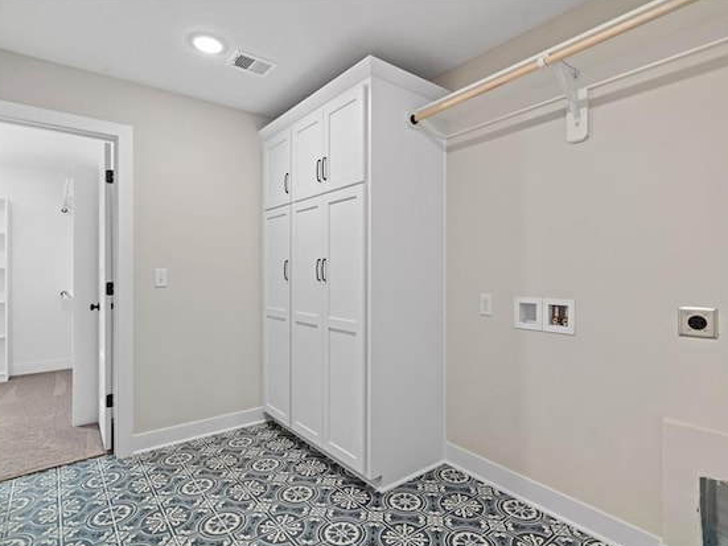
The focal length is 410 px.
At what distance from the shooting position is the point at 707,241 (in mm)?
1567

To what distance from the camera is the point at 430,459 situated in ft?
8.11

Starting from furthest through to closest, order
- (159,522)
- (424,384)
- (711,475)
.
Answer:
(424,384), (159,522), (711,475)

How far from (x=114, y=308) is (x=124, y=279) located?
213 mm

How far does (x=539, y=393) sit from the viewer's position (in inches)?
82.6

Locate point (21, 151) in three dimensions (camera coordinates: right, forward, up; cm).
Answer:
(-359, 430, 128)

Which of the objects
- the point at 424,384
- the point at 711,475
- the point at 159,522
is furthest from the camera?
the point at 424,384

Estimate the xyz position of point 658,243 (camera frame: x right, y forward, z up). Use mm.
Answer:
(1208, 1690, 119)

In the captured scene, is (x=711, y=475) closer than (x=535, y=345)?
Yes

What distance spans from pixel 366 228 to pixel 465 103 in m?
0.95

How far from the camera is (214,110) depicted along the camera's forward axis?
307 centimetres

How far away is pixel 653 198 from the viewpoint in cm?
171

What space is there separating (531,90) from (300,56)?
130 centimetres

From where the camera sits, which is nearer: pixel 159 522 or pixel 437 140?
pixel 159 522

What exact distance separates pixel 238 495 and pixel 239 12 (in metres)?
2.46

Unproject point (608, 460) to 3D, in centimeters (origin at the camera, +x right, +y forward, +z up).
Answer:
(110, 184, -84)

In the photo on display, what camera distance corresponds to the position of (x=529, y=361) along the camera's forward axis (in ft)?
7.04

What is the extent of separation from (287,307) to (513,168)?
1723 mm

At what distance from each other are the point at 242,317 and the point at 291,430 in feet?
3.08

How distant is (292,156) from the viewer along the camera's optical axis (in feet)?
9.34

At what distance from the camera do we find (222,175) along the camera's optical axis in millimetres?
3114

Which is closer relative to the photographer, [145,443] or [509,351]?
[509,351]

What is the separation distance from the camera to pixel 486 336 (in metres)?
2.34
